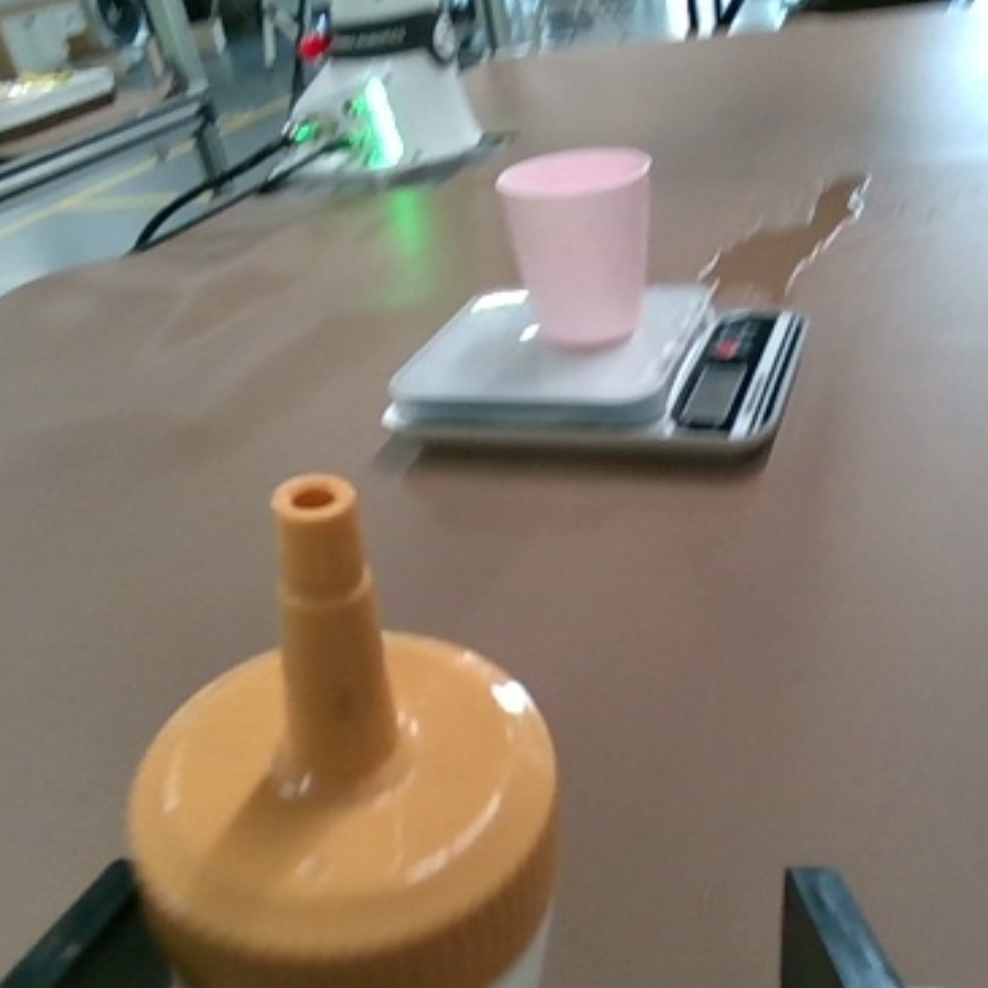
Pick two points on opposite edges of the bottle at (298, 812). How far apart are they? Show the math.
Real size ≈ 4.4 cm
Opposite edges: (128, 812), (556, 812)
Apparent size = 556 − 128 = 428 px
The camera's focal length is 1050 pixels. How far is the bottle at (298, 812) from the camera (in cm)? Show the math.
Depth = focal length × real size ÷ apparent size = 1050 × 4.4 ÷ 428 = 10.8 cm
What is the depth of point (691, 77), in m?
1.301
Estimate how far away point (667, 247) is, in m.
0.767
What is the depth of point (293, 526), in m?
0.093
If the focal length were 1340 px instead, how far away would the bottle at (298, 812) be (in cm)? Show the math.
Depth = focal length × real size ÷ apparent size = 1340 × 4.4 ÷ 428 = 13.8 cm
